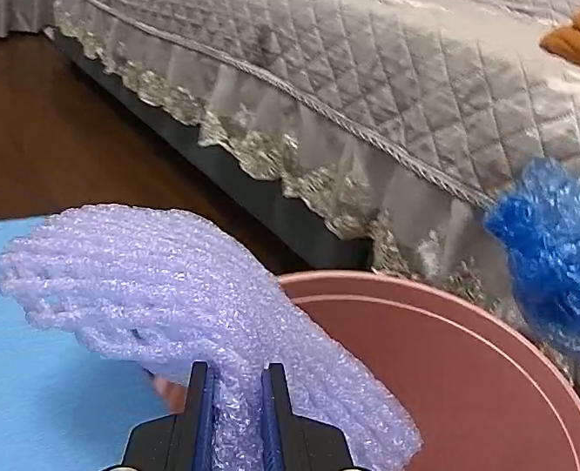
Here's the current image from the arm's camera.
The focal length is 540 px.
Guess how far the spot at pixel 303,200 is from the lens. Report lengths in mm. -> Depth: 710 mm.
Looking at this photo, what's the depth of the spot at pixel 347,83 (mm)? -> Close to 597 mm.
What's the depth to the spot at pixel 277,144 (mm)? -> It's 717 mm away.
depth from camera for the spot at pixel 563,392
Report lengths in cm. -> I'd estimate 29.2 cm.
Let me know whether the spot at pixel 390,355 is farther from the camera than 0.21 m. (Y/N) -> Y
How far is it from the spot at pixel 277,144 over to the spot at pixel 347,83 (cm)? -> 15.4 cm or so.
